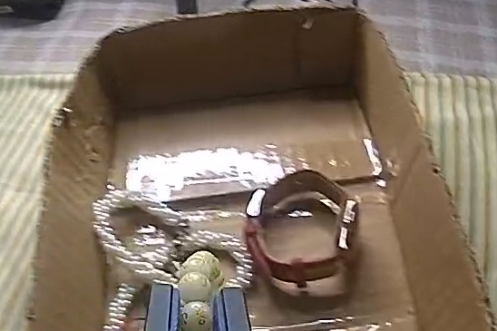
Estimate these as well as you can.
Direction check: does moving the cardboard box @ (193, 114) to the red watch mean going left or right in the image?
right
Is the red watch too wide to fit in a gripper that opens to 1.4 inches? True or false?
true
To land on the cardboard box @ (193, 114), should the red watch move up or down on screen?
up
